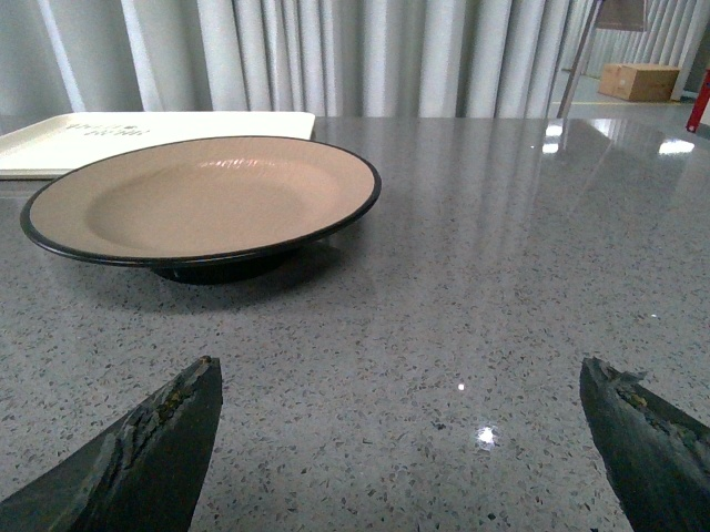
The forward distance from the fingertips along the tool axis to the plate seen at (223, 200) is 10.1 in.
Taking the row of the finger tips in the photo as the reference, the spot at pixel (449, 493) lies below it.
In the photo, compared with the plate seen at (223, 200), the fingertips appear lower.
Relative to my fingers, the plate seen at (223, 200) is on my left.
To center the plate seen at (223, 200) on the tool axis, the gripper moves 4.5 in left and 2.2 in down.
